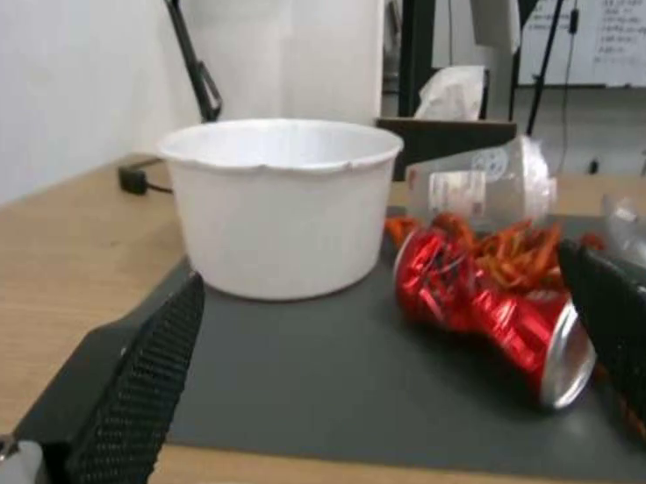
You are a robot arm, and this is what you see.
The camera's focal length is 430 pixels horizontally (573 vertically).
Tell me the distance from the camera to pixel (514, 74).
237 centimetres
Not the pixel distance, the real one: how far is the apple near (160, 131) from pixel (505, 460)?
I don't see the apple anywhere in the frame.
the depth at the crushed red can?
24 centimetres
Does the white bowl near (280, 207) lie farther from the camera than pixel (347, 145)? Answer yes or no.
No
